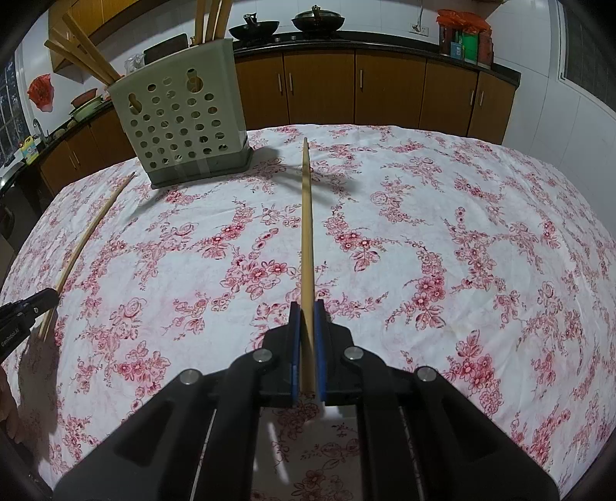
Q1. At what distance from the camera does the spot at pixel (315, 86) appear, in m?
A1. The spot at pixel (315, 86) lies at roughly 1.043 m from the camera.

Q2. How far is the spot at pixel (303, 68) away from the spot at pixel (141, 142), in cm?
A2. Between the spot at pixel (303, 68) and the spot at pixel (141, 142), the distance is 114.7 cm.

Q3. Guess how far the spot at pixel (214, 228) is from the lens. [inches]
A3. Relative to the camera, the spot at pixel (214, 228) sits at a depth of 7.1 in.

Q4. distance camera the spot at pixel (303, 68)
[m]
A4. From the viewpoint of this photo, the spot at pixel (303, 68) is 0.959 m away.

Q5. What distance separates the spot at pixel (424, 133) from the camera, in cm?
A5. Looking through the camera, the spot at pixel (424, 133) is about 29.6 cm away.

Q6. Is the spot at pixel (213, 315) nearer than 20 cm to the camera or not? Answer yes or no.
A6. yes

